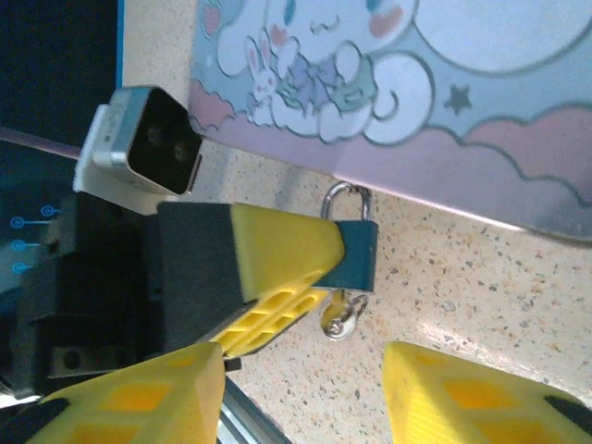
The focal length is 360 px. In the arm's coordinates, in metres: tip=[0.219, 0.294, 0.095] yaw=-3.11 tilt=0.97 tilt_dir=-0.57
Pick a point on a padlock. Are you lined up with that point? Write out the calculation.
Padlock: at (354, 272)
Where the gripper would land if lowered straight down: (465, 311)
Gap right in the picture ~ -0.010 m
Gap up in the picture ~ 0.019 m
Picture right, in the arm's axes = (cos(yaw), sin(yaw)) = (cos(-3.11), sin(-3.11)) = (-1.000, -0.032)
Picture up, in the arm's axes = (-sin(yaw), cos(yaw)) = (0.032, -1.000)
Move = gap right * picture right + gap up * picture up = -0.010 * (-1.000, -0.032) + 0.019 * (0.032, -1.000) = (0.011, -0.019) m
Goal = tip + move = (0.219, 0.294) + (0.011, -0.019) = (0.230, 0.275) m
Length of the move = sqrt(0.011**2 + (-0.019)**2) = 0.022 m
Lined up (within 0.02 m)? 0.022 >= 0.02, so no
